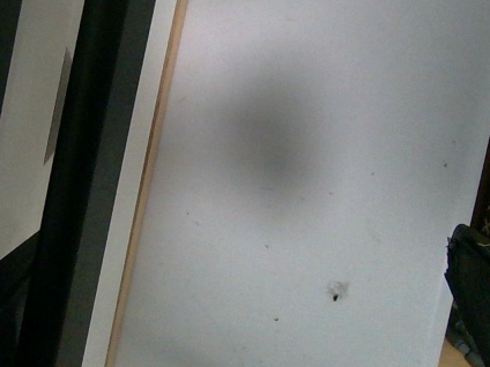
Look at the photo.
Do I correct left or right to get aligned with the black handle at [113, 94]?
left
